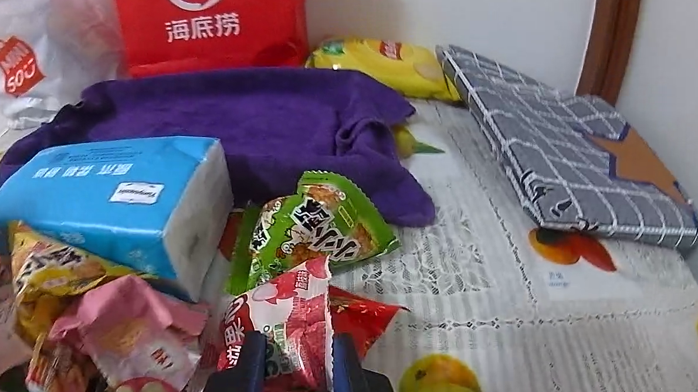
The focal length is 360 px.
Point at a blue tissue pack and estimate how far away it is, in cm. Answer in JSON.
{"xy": [128, 210], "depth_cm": 15.4}
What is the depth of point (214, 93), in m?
0.38
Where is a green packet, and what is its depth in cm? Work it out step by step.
Position in the image: (315, 228)
Edges: (251, 236), (375, 207)
Apparent size = √((375 - 251)² + (236 - 207)²) = 127 px
True size ≈ 6.5 cm
Distance from the camera = focal length · true size / apparent size = 360 · 6.5 / 127 = 18.4 cm
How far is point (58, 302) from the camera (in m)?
0.12
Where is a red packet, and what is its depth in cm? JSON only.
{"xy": [351, 321], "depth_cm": 15.1}
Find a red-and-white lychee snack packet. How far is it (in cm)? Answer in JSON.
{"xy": [286, 339], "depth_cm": 12.2}
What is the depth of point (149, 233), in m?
0.15
